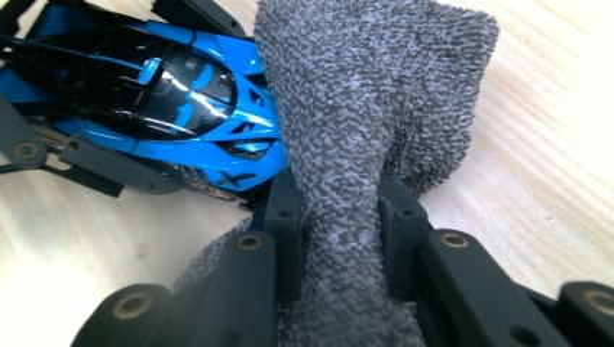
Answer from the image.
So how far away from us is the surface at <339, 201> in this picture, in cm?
The distance from the camera to the surface at <339, 201> is 7.9 centimeters.

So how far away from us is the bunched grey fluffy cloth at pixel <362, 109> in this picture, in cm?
The distance from the camera to the bunched grey fluffy cloth at pixel <362, 109> is 8.8 centimeters.

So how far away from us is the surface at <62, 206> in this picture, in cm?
The distance from the camera to the surface at <62, 206> is 14.1 centimeters.

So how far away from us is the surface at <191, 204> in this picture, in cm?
The distance from the camera to the surface at <191, 204> is 13.6 centimeters.

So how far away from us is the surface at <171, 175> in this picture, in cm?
The distance from the camera to the surface at <171, 175> is 11.7 centimeters.

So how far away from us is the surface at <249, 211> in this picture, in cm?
The distance from the camera to the surface at <249, 211> is 12.9 centimeters.

